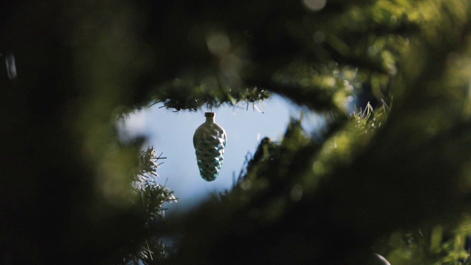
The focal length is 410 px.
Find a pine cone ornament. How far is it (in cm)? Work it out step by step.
Pixel: (209, 147)
Edges: (209, 180), (210, 112)
Size in pixels = sqrt((210 - 209)^2 + (180 - 112)^2) = 68 px
Real size: about 8.4 cm
Distance = focal length * real size / size in pixels = 410 * 8.4 / 68 = 50.6 cm
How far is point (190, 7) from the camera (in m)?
0.23
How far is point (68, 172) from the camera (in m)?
0.22
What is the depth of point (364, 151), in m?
0.22
